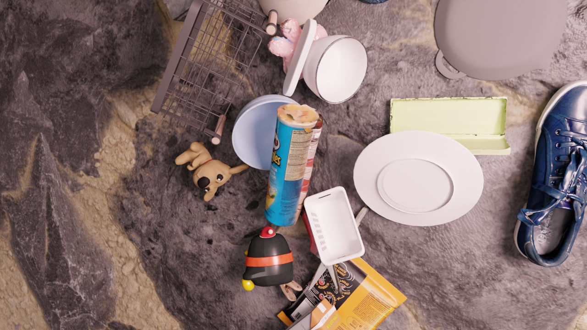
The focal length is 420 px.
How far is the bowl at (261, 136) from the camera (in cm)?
78.2
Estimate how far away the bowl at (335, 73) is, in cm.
73.0
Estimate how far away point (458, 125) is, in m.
0.672
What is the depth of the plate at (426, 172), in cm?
70.1
